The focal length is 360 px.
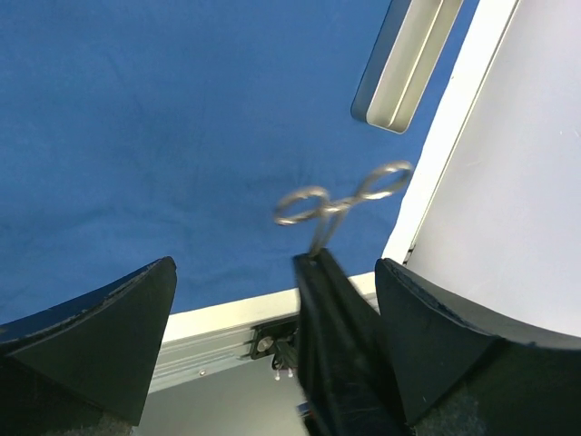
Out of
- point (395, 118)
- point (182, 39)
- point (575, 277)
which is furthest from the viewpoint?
point (575, 277)

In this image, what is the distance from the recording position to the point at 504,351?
60 mm

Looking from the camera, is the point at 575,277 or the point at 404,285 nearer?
the point at 404,285

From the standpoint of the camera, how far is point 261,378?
0.632 m

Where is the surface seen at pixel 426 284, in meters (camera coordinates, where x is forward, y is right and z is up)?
(0.109, 0.042, -0.019)

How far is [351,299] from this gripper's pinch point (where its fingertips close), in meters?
0.063

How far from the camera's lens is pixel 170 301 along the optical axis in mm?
138

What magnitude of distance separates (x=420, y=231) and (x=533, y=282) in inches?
8.92

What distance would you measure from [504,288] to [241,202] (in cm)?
51.5

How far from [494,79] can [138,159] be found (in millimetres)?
615

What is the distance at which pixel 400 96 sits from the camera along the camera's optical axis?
488 mm

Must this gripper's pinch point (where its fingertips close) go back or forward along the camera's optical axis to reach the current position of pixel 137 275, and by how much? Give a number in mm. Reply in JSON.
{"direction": "back", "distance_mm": 31}

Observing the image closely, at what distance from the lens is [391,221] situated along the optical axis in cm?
61.6

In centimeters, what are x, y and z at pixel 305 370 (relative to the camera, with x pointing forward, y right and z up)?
(21.0, 1.0, -8.7)

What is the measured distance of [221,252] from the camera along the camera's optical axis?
0.441 m

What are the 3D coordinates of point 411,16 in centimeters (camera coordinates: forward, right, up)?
(43.4, 15.1, 25.2)

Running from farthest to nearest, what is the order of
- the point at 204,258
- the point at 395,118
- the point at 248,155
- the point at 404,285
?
the point at 395,118, the point at 204,258, the point at 248,155, the point at 404,285

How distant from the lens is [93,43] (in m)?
0.273

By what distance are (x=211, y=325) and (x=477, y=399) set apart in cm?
46.7

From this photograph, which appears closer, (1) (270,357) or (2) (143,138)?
(2) (143,138)

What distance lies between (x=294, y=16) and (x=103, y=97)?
19.8 cm

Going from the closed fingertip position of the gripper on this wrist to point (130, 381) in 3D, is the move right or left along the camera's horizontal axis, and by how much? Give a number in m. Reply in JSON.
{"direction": "left", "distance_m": 0.042}

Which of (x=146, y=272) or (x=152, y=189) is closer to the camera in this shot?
(x=146, y=272)

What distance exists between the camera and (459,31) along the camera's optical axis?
49.2 cm

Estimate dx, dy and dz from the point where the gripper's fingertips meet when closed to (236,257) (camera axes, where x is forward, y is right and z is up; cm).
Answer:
(30.8, -6.2, -2.8)

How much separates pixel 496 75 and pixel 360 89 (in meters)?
0.347

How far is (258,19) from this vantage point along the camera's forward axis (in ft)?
1.098
